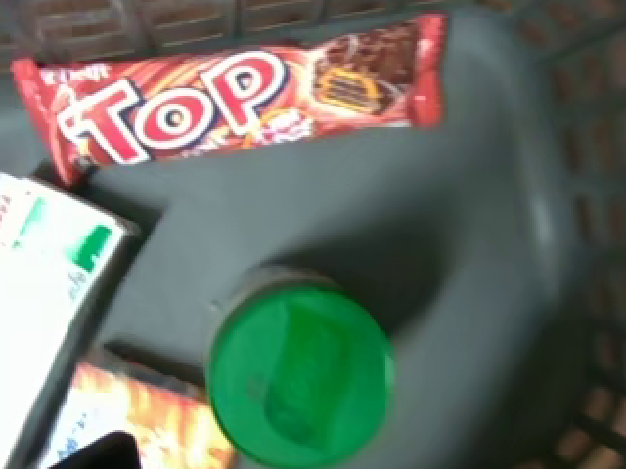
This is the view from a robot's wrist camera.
> Range to the surface at 6,186 in m? Roughly is fine.
Roughly 0.27 m.
> Check: the surface at 472,186 nearer than 0.49 m to camera?
Yes.
> Of the surface at 362,383 and the surface at 517,239, which sits deeper in the scene?
The surface at 517,239.
> Which is farther away in this picture, the surface at 353,30 or the surface at 227,397?
The surface at 353,30.
> How much distance separates the camera from the surface at 286,139 in m? Roughly is fine.
Roughly 0.29 m.
> how far the surface at 362,383 from the surface at 517,239
(Unit: m) Roughly is fine.
Roughly 0.14 m.
